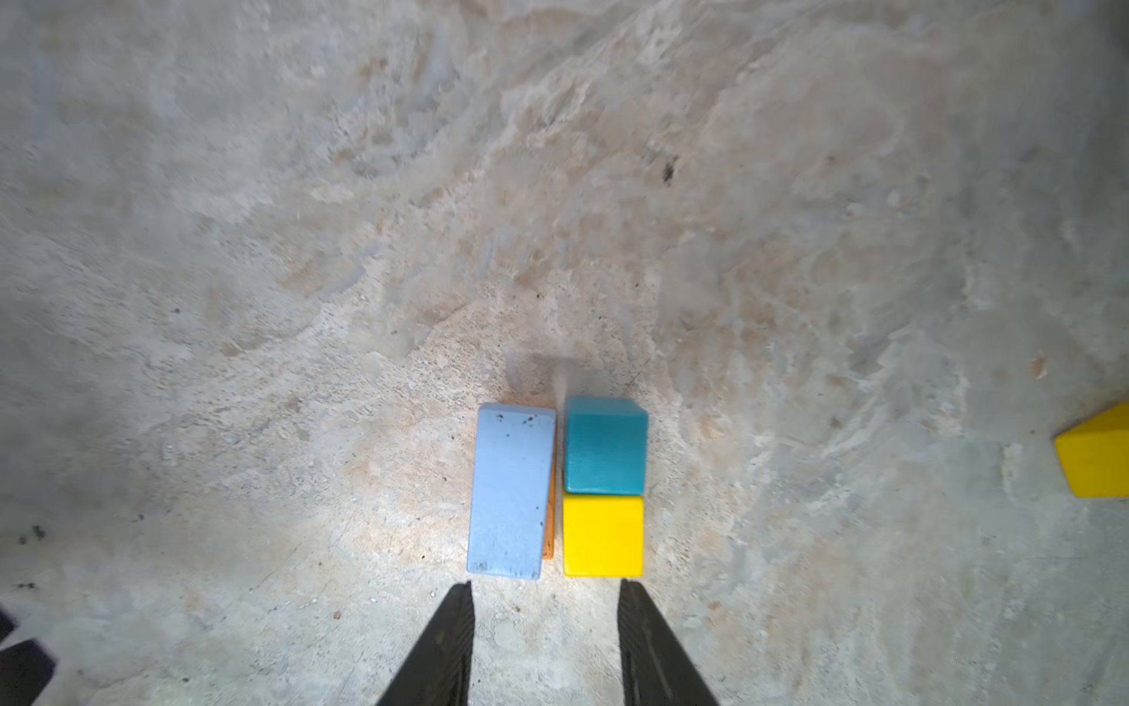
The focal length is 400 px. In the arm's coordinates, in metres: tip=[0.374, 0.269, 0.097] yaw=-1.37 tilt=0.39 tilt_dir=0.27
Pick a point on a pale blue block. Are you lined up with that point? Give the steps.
Pale blue block: pixel (515, 430)
Spot straight below the gripper: (543, 511)
Error right in the image ≈ -0.010 m
Error up in the image ≈ 0.030 m
Image right, in the arm's axes = (cos(yaw), sin(yaw)) = (cos(-1.37), sin(-1.37)) = (0.199, -0.980)
Image up, in the arm's axes = (-sin(yaw), cos(yaw)) = (0.980, 0.199)
Move = error right × image right + error up × image up = -0.010 × (0.199, -0.980) + 0.030 × (0.980, 0.199) = (0.027, 0.016) m
Target = tip + move = (0.374, 0.269) + (0.027, 0.016) = (0.401, 0.285) m
Length of the move = √(0.027² + 0.016²) = 0.031 m
Lined up (within 0.02 m)? 0.031 ≥ 0.02, so no
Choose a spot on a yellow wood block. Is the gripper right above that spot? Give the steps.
Yellow wood block: pixel (601, 518)
Spot straight below the gripper: (543, 511)
Error right in the image ≈ 0.023 m
Error up in the image ≈ -0.003 m
Image right, in the arm's axes = (cos(yaw), sin(yaw)) = (cos(-1.37), sin(-1.37)) = (0.199, -0.980)
Image up, in the arm's axes = (-sin(yaw), cos(yaw)) = (0.980, 0.199)
Move = error right × image right + error up × image up = 0.023 × (0.199, -0.980) + (-0.003) × (0.980, 0.199) = (0.002, -0.023) m
Target = tip + move = (0.374, 0.269) + (0.002, -0.023) = (0.376, 0.246) m
Length of the move = √(0.002² + (-0.023)²) = 0.023 m
Lined up (within 0.02 m)? 0.023 ≥ 0.02, so no
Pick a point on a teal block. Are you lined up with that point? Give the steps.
Teal block: pixel (605, 428)
Spot straight below the gripper: (543, 511)
Error right in the image ≈ 0.023 m
Error up in the image ≈ 0.030 m
Image right, in the arm's axes = (cos(yaw), sin(yaw)) = (cos(-1.37), sin(-1.37)) = (0.199, -0.980)
Image up, in the arm's axes = (-sin(yaw), cos(yaw)) = (0.980, 0.199)
Move = error right × image right + error up × image up = 0.023 × (0.199, -0.980) + 0.030 × (0.980, 0.199) = (0.034, -0.017) m
Target = tip + move = (0.374, 0.269) + (0.034, -0.017) = (0.408, 0.252) m
Length of the move = √(0.034² + (-0.017)²) = 0.038 m
Lined up (within 0.02 m)? 0.038 ≥ 0.02, so no
